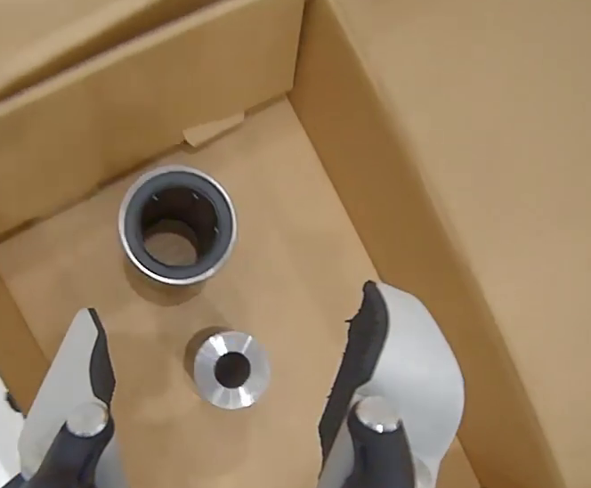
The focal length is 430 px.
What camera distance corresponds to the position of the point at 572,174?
0.196m

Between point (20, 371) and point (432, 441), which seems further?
point (20, 371)

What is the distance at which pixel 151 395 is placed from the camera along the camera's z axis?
0.227 meters

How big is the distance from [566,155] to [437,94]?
0.058m

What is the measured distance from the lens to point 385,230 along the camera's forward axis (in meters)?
0.242

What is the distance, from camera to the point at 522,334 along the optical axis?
0.209 metres

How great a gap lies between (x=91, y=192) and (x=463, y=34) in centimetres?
19.2

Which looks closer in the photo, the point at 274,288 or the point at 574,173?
the point at 574,173

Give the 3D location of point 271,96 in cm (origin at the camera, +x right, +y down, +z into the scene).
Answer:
(-1.6, -8.3, 25.8)

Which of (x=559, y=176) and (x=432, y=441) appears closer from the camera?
(x=432, y=441)

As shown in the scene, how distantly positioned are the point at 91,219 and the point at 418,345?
0.650 feet

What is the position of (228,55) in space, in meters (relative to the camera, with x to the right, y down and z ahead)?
(-0.034, -0.090, 0.218)

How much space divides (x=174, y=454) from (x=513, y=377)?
0.601 ft

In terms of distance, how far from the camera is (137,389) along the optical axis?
0.225 metres

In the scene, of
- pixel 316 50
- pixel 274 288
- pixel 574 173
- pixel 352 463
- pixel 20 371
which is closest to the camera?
pixel 352 463

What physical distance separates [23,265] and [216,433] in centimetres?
14.7

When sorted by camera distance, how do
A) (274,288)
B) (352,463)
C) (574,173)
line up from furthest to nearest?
(274,288) > (574,173) > (352,463)

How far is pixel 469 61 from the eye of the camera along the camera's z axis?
200 mm

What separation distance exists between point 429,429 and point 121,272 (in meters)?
0.192

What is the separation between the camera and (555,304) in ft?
0.670

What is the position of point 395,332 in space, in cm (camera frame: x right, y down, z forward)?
(2.2, 2.1, 10.0)

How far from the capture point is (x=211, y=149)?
25.6 centimetres

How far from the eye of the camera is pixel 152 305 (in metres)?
0.234
